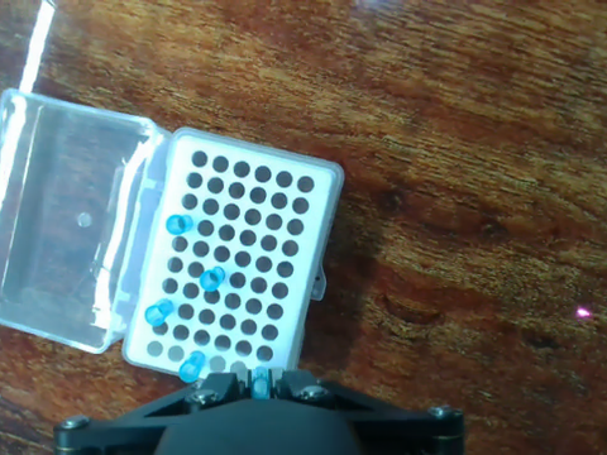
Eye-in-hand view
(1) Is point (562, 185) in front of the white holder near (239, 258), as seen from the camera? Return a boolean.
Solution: false
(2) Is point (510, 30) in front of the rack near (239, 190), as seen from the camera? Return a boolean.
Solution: false
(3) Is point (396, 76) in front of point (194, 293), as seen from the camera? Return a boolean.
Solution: false
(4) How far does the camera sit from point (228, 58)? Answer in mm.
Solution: 324 mm
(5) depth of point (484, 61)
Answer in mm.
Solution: 327 mm
